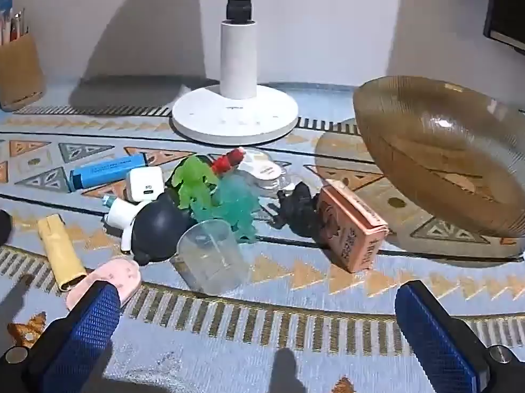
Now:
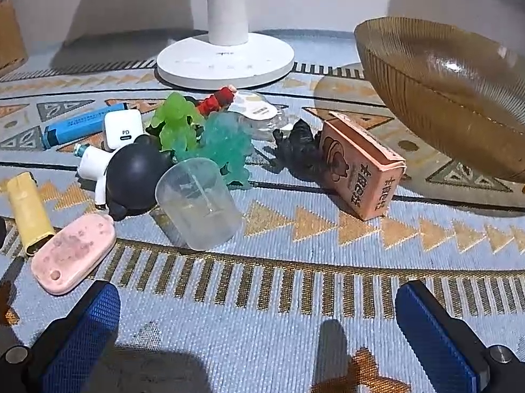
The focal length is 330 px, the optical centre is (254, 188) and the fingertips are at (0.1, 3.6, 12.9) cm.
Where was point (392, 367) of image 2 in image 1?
out of view
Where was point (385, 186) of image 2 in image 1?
[370, 245]
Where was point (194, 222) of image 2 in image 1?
[208, 271]
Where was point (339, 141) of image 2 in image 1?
[333, 206]
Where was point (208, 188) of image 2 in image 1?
[220, 241]
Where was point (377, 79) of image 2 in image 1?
[369, 143]
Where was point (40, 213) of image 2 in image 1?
[72, 254]
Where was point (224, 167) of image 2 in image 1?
[235, 225]
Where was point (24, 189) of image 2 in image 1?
[55, 230]
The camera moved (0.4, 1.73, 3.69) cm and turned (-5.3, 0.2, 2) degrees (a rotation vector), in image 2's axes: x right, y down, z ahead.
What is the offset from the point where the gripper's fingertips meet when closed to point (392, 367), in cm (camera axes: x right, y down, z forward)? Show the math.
Same point in image 1: out of view, so can't triangulate
Depth: about 12.6 cm
Right of the camera: about 6.3 cm
Down from the camera: about 8.3 cm
From the fingertips = (right, down, depth) - fingertips = (6.3, 8.3, 12.6) - (0.1, 3.6, 12.9) = (6.2, 4.7, -0.3) cm
Between the fingers? no
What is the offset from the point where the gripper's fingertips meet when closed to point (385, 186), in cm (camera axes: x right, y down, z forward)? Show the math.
Same point in image 1: (370, 245)
Lens distortion: too large to triangulate
Depth: about 17.5 cm
Right of the camera: about 7.3 cm
Down from the camera: about -0.1 cm
From the fingertips = (right, down, depth) - fingertips = (7.3, -0.1, 17.5) - (0.1, 3.6, 12.9) = (7.2, -3.7, 4.6) cm
Between the fingers? no
